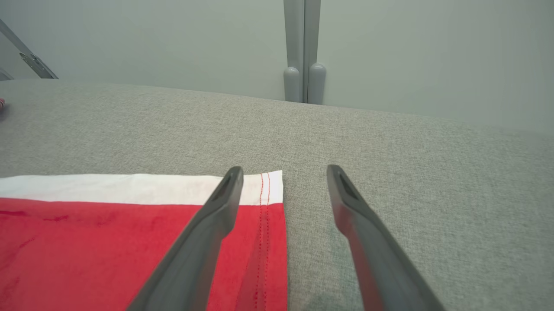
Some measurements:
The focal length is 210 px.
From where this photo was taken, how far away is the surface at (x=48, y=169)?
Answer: Somewhere near 180 millimetres.
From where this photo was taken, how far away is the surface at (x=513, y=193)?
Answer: Somewhere near 161 millimetres.
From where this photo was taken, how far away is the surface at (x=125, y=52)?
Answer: Somewhere near 571 millimetres.
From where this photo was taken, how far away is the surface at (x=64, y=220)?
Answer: Somewhere near 148 millimetres.
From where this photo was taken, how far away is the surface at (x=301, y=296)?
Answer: Somewhere near 122 millimetres.
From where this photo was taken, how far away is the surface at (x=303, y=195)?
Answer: Somewhere near 161 millimetres.
